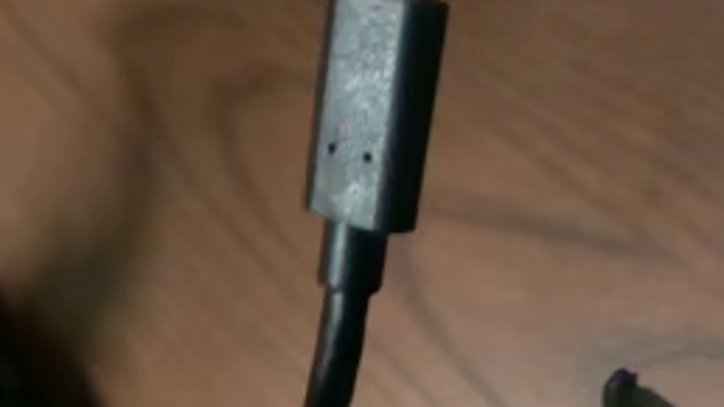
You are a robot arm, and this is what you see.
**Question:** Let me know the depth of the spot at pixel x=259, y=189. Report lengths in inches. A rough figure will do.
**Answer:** 15 inches

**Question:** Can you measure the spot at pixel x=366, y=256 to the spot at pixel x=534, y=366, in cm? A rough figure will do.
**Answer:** 22 centimeters

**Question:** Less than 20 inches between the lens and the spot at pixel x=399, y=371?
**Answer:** Yes

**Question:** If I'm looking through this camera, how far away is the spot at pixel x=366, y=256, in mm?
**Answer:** 99 millimeters

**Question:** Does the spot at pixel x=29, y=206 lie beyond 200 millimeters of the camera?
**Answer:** Yes

